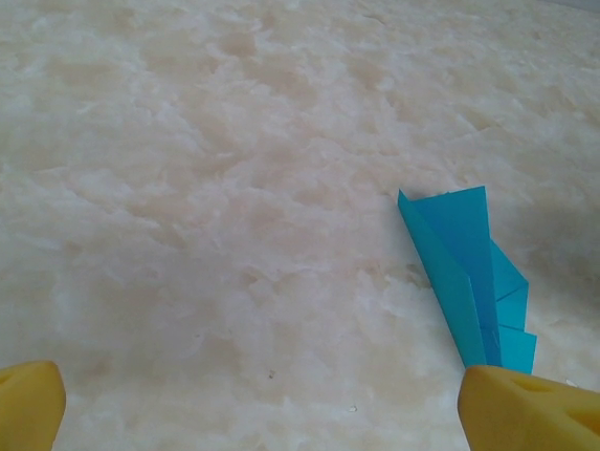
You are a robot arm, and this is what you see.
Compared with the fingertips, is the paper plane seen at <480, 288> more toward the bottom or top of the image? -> top
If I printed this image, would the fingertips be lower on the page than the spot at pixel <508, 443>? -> no
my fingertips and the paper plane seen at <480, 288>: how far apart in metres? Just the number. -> 0.240
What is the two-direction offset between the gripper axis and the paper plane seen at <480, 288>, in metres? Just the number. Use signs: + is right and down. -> 0.150, 0.084
